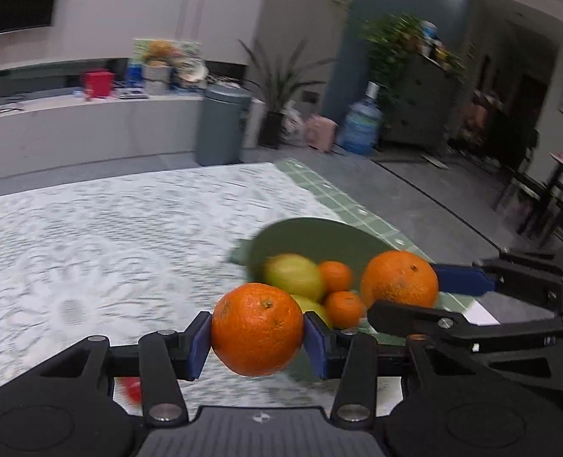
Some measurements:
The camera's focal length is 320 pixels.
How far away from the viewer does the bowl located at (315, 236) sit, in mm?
About 375 mm
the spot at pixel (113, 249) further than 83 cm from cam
No
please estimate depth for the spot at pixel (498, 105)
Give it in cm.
About 404.9 cm
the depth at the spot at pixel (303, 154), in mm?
About 2116 mm
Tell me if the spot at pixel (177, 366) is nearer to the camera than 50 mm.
No
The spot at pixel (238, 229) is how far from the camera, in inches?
About 18.2 in
